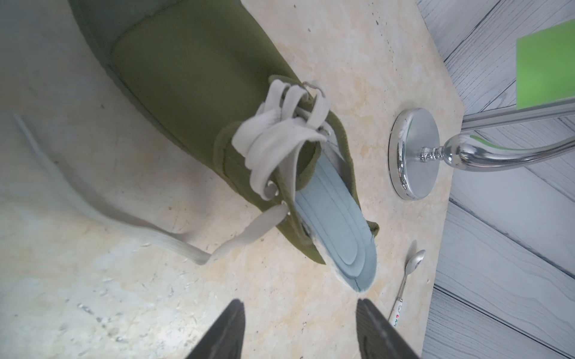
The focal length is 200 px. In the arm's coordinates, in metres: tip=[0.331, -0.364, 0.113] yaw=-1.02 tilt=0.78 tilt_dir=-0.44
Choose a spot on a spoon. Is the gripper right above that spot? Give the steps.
Spoon: at (416, 259)
Going straight down, the gripper lands at: (221, 247)
Offset right in the picture: about 0.352 m
Offset up in the picture: about -0.094 m
Picture right, in the arm's axes = (cos(yaw), sin(yaw)) = (cos(-1.02), sin(-1.02)) = (0.523, -0.852)
Picture up, in the arm's axes = (-sin(yaw), cos(yaw)) = (0.852, 0.523)
Move = offset right * picture right + offset up * picture up = 0.352 * (0.523, -0.852) + (-0.094) * (0.852, 0.523) = (0.104, -0.349) m
Target = tip + move = (0.331, -0.364) + (0.104, -0.349) = (0.435, -0.713) m
Distance to move = sqrt(0.104^2 + (-0.349)^2) = 0.364 m
Lined up (within 0.02 m)? 0.364 >= 0.02, so no
